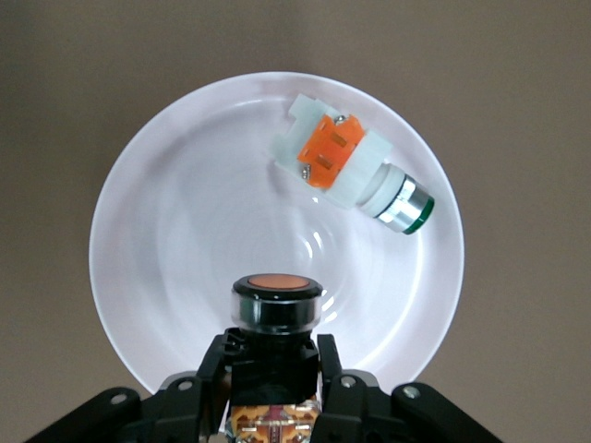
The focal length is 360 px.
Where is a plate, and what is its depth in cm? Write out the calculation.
Location: (167, 240)
Endpoints: (90, 232), (462, 232)
Span in the image = 462 - 90 = 372 px
Physical span ≈ 18.1 cm
Distance from the camera = focal length · physical span / span in the image = 360 · 18.1 / 372 = 17.5 cm
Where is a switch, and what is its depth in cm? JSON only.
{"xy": [276, 310], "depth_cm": 12.2}
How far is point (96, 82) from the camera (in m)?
0.177
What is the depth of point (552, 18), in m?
0.189
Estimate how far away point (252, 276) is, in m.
0.147
